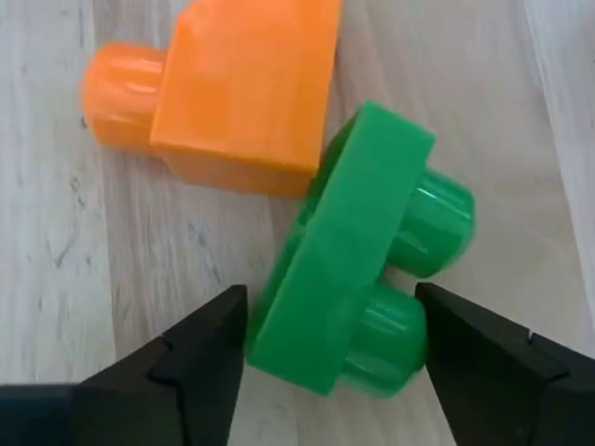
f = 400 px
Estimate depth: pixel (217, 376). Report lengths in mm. 77 millimetres
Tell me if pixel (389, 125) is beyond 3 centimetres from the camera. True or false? true
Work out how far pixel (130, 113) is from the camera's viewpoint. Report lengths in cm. 9.4 centimetres
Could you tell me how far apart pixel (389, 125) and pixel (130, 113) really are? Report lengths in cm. 6.0 centimetres
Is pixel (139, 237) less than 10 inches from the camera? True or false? true
